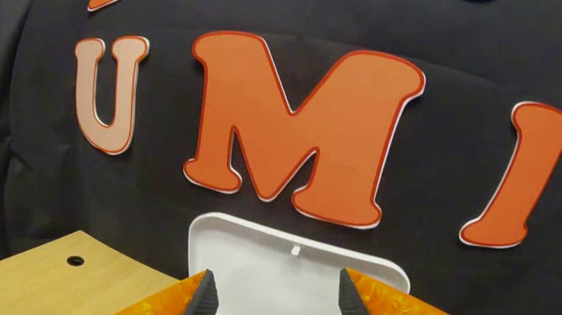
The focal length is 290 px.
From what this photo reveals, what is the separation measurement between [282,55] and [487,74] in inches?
11.44

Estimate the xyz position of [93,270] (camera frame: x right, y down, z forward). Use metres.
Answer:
(-0.477, 0.332, 0.543)

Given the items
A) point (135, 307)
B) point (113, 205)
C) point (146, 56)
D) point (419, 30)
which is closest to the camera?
point (135, 307)

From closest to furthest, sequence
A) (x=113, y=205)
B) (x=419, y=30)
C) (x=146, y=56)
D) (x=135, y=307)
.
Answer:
(x=135, y=307), (x=419, y=30), (x=146, y=56), (x=113, y=205)

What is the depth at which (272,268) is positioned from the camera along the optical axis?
7.60 inches

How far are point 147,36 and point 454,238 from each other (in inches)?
25.53

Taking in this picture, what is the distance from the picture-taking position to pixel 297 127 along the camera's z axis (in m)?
0.372

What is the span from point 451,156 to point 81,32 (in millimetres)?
785

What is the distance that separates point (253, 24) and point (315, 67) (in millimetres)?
117

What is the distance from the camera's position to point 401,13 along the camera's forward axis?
0.302 m

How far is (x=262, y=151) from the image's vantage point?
1.305 feet

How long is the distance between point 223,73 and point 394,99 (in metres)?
0.241

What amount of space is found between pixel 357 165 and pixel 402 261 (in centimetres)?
21.7

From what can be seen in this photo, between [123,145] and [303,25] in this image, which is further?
[123,145]

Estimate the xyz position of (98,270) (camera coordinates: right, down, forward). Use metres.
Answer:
(-0.465, 0.333, 0.552)

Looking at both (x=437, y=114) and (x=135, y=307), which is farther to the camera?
(x=437, y=114)

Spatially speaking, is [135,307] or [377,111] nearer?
[135,307]

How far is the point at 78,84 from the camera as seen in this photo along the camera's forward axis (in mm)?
503

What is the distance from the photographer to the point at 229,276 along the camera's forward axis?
0.209m

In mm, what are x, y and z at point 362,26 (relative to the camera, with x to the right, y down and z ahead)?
(109, -196, 322)

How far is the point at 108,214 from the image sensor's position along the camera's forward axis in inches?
23.40

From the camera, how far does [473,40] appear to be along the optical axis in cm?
28.4

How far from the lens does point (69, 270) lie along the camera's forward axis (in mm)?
505
